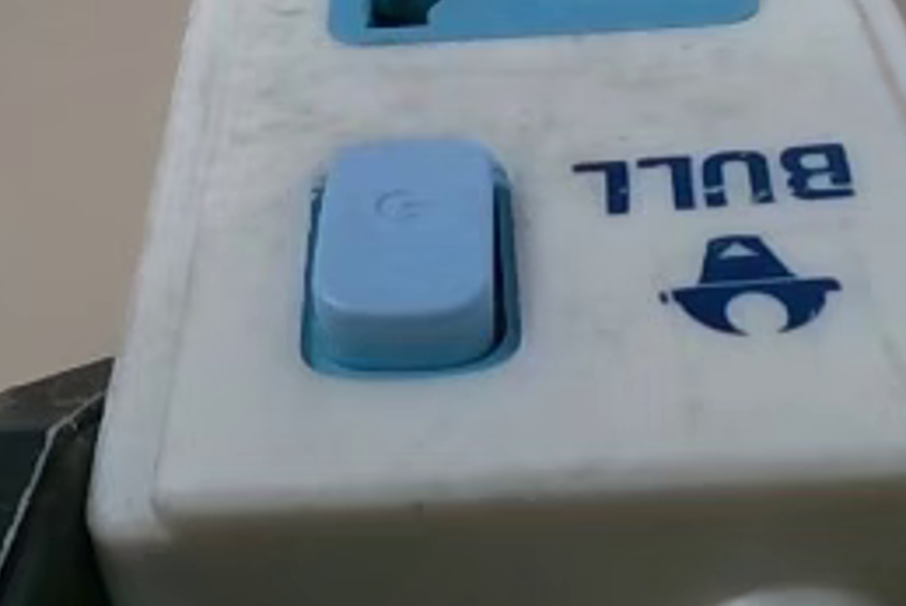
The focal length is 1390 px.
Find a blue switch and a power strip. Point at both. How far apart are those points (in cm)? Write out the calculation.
Blue switch: pixel (404, 257), depth: about 7.9 cm
Power strip: pixel (592, 369), depth: about 7.8 cm
Offset across the image: about 1.2 cm
Depth offset = 7.9 - 7.8 = 0.1 cm
Distance = sqrt(offset across the image^2 + depth offset^2) = sqrt(1.2^2 + 0.1^2) = 1.2 cm
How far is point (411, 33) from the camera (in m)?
0.100
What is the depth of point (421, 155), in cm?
8.6
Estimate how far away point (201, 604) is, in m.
0.074
